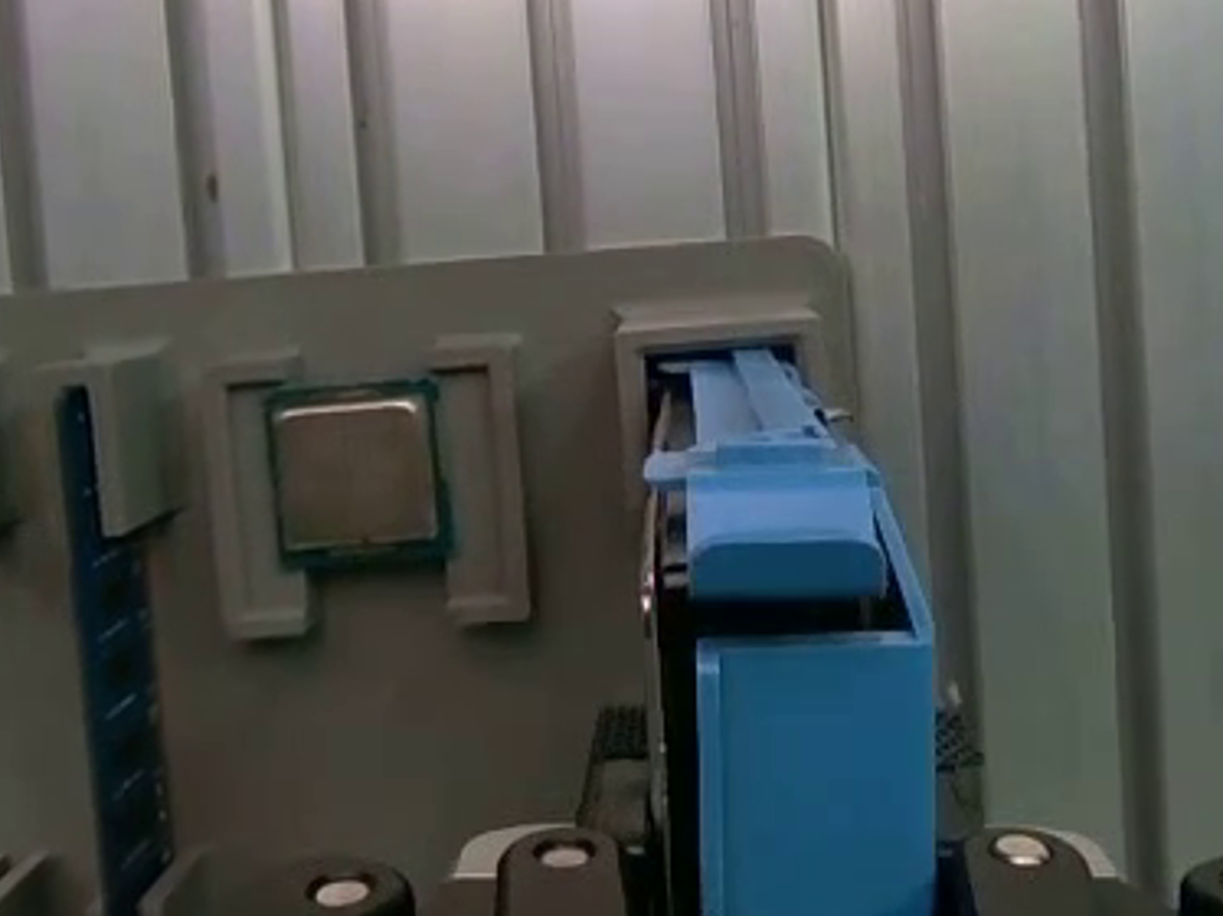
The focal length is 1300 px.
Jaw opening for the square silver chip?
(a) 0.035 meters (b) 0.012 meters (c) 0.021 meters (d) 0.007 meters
a
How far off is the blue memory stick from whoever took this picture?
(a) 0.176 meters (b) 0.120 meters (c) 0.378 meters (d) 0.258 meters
d
